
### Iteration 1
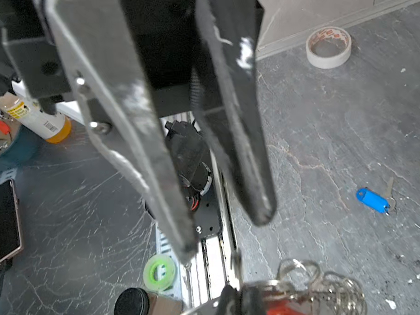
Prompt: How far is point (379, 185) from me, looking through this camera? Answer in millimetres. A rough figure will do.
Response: Looking through the camera, point (379, 185) is about 473 millimeters away.

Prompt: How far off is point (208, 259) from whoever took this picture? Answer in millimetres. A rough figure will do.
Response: The camera sees point (208, 259) at a depth of 523 millimeters.

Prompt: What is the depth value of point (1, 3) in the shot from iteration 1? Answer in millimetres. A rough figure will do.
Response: Measured from the camera, point (1, 3) in the shot from iteration 1 is 103 millimeters away.


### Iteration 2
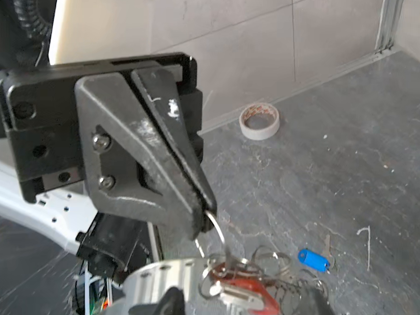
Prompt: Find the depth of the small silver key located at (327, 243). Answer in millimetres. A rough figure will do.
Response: The small silver key located at (327, 243) appears at a camera distance of 507 millimeters.

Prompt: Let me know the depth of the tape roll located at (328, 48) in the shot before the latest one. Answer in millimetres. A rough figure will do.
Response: The tape roll located at (328, 48) in the shot before the latest one has a depth from the camera of 617 millimeters.

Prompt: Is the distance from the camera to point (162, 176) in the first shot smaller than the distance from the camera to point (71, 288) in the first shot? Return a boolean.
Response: true

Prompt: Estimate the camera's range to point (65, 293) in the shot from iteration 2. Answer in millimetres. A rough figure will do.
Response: As far as I can tell, point (65, 293) in the shot from iteration 2 is 570 millimeters from the camera.

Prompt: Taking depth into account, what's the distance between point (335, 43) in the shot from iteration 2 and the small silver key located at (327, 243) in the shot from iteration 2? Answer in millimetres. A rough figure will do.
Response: The direct distance between point (335, 43) in the shot from iteration 2 and the small silver key located at (327, 243) in the shot from iteration 2 works out to 526 millimeters.

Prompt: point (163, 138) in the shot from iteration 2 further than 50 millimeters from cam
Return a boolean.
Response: true

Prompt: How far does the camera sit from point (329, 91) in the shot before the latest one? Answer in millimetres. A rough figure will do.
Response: The camera's distance to point (329, 91) in the shot before the latest one comes out to 577 millimeters.

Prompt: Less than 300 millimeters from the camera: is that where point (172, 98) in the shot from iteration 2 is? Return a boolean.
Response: true

